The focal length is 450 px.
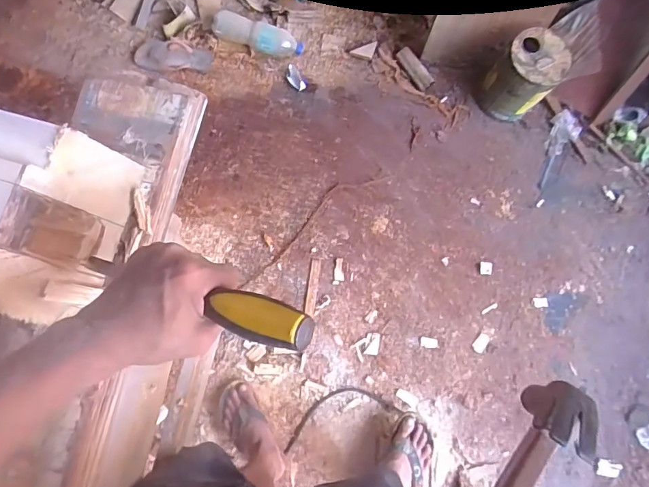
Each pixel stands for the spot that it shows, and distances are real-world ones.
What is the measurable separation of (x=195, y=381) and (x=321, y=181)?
26.46 inches

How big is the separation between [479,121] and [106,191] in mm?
1244

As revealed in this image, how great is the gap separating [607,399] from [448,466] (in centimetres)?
50.4

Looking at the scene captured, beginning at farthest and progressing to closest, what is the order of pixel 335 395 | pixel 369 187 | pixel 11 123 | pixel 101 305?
pixel 369 187, pixel 335 395, pixel 11 123, pixel 101 305

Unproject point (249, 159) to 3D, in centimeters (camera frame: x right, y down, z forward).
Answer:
(-22.6, -25.0, 134.7)

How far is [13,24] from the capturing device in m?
1.405

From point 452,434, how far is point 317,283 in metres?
0.533

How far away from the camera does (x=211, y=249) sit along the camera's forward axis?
1.274 meters

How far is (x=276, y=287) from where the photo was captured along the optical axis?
1.268m

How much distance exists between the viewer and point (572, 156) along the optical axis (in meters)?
1.429

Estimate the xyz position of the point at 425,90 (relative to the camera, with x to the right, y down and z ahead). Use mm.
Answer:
(311, -478, 1444)

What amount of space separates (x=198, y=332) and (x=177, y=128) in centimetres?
24.6

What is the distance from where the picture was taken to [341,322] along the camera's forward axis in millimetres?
1273

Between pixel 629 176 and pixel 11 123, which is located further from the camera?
pixel 629 176

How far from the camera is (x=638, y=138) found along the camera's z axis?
1459mm

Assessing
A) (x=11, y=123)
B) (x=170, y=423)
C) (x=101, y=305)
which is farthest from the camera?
(x=170, y=423)

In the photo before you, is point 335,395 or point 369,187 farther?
point 369,187

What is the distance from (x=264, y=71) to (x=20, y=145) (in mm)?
1117

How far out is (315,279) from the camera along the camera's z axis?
4.204ft

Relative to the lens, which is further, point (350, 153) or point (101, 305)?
point (350, 153)

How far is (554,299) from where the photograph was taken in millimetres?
1356

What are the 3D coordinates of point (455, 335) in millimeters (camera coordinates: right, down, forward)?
(357, 253, 1275)

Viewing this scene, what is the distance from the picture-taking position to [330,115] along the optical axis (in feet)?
4.583
